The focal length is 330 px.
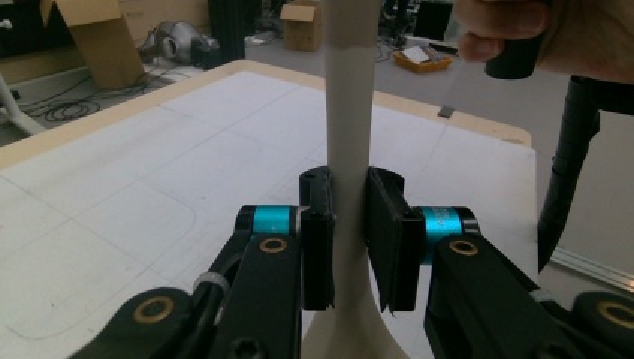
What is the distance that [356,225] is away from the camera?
106 millimetres

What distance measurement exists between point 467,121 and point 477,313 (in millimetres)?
526

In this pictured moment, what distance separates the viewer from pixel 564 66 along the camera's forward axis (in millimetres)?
171

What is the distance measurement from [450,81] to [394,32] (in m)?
1.37

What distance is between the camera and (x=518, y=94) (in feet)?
7.38

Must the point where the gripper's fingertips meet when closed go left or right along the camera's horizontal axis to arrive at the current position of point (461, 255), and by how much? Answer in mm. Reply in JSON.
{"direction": "right", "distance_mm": 21}

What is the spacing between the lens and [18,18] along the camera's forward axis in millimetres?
1864

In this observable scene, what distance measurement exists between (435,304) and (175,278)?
0.732ft

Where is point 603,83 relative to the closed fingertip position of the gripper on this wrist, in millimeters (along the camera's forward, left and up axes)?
(61, -145, 60)

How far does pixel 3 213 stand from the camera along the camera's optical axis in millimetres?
289

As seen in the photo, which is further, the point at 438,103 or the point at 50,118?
the point at 438,103

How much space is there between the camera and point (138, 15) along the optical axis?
241.6cm

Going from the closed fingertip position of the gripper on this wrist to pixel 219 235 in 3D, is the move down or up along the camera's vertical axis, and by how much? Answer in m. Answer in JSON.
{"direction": "down", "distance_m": 0.041}

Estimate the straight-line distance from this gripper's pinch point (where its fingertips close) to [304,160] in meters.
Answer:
0.27

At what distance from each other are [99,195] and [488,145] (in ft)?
1.52

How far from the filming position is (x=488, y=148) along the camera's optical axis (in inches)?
17.02

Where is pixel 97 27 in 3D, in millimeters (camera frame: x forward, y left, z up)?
(1770, 1206, 836)

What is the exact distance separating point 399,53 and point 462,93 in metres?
0.69

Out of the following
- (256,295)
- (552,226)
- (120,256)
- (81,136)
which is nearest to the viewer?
(256,295)

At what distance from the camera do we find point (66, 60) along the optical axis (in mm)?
2146

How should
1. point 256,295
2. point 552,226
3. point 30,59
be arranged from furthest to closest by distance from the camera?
point 30,59, point 552,226, point 256,295

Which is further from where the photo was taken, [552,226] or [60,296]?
[552,226]

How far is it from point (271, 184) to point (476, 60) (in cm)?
22.5

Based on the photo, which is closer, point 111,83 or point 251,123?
point 251,123

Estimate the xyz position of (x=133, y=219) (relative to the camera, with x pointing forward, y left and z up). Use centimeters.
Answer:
(29.3, 16.6, -3.6)

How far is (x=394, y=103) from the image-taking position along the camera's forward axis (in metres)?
0.55

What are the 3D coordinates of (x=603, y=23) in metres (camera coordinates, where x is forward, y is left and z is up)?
(0.153, -0.136, 0.074)
